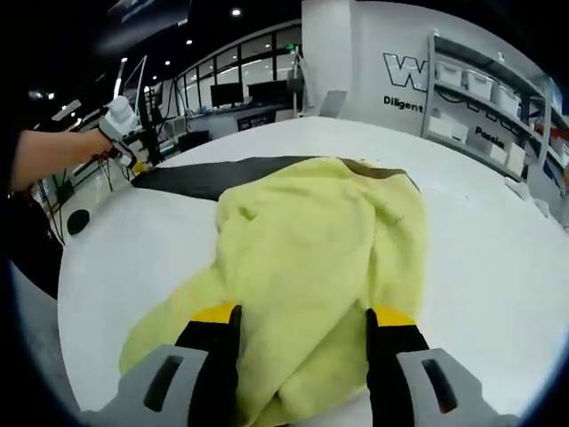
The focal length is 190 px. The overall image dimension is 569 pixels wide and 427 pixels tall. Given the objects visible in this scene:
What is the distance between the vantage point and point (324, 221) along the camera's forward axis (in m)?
0.175

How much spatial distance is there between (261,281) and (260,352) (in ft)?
0.166

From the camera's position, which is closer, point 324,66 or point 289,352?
point 289,352

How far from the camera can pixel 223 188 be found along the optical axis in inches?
10.32

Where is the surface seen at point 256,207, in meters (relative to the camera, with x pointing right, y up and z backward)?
(-0.041, 0.016, -0.198)

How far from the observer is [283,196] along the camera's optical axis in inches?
8.59

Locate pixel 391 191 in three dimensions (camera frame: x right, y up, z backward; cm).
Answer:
(11.8, 3.8, -20.7)

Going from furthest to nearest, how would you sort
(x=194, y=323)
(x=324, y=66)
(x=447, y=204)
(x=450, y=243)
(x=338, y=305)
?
(x=324, y=66), (x=447, y=204), (x=450, y=243), (x=338, y=305), (x=194, y=323)

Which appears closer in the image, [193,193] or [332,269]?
[332,269]

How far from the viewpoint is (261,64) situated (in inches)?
109.09

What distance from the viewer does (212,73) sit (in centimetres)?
349.6

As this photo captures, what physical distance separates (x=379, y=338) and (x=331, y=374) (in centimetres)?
4.0

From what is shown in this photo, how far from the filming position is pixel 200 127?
2.080 m

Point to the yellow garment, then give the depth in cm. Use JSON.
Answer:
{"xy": [311, 258], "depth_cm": 13.6}

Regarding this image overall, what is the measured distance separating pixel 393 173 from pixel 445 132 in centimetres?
184.6

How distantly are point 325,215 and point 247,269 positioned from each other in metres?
0.090

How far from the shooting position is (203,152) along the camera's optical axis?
1.457ft

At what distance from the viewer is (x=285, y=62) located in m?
2.538
